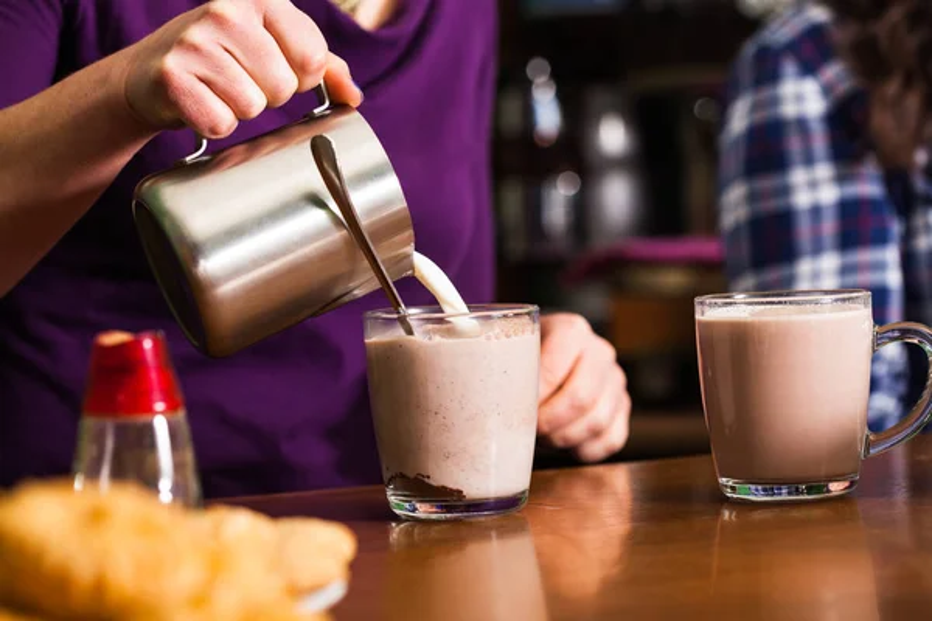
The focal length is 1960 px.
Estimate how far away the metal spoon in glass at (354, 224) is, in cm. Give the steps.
Endpoints: (318, 134), (408, 335)
True span ≈ 10.1 cm
Span in pixels = sqrt((408 - 318)^2 + (335 - 134)^2) = 220 px
Distance = focal length * true span / span in pixels = 1960 * 10.1 / 220 = 90.0 cm
